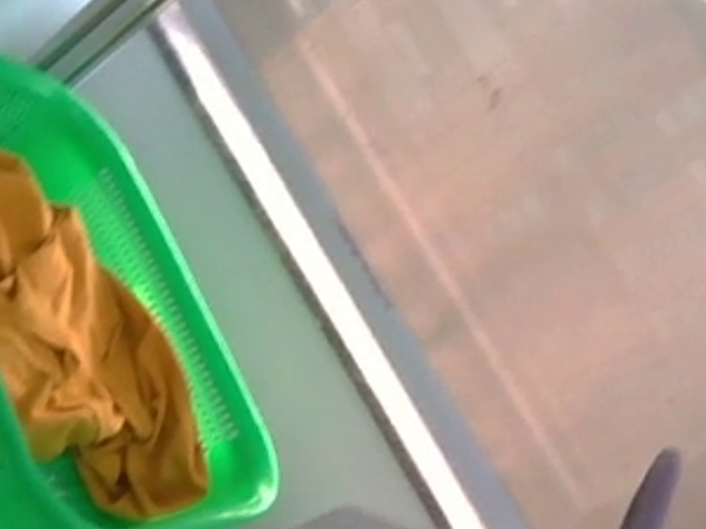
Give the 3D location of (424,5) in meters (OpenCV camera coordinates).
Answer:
(0.055, -0.199, 0.746)

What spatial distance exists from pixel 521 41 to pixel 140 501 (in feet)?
1.441

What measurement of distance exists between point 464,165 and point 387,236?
8.3 cm

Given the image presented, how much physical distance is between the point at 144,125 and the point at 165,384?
11.16 inches

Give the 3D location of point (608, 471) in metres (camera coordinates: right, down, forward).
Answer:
(0.193, 0.157, 0.696)

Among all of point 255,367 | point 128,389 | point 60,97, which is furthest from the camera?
point 255,367

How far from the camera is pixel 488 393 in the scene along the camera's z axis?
0.728 meters

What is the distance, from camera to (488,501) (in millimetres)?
724

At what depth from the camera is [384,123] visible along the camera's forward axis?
2.490ft

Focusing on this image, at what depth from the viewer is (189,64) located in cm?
83.4

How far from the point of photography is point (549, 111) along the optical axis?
0.713 m

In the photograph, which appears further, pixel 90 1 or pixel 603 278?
pixel 90 1

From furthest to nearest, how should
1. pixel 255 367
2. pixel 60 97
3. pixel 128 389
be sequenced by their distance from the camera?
pixel 255 367, pixel 60 97, pixel 128 389

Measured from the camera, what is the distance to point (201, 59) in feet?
2.719

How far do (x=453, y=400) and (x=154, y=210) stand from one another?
28.1 cm

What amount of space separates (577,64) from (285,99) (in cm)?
23.6

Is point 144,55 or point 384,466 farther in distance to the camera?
point 144,55

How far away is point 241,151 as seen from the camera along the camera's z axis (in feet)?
2.669

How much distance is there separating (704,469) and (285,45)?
1.540 feet

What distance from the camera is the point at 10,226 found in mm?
632

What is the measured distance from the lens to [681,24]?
67.9cm

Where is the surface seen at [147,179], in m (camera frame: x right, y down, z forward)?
(-0.187, -0.076, 0.849)

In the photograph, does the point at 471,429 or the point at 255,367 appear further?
the point at 255,367
